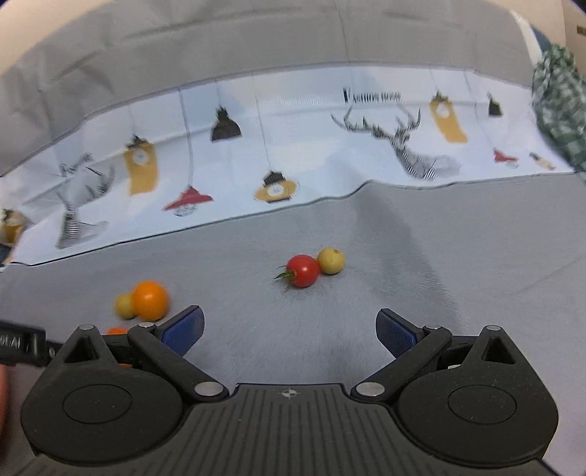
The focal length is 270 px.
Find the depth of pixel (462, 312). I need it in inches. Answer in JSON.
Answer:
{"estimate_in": 7.6}
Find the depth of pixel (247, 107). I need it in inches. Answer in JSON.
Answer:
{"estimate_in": 17.5}
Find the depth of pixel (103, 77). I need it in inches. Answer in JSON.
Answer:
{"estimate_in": 13.1}
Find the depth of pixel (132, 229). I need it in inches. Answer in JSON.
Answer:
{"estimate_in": 14.0}
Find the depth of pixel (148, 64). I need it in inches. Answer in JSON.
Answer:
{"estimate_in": 13.9}
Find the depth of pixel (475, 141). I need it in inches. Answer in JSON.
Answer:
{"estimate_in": 17.1}
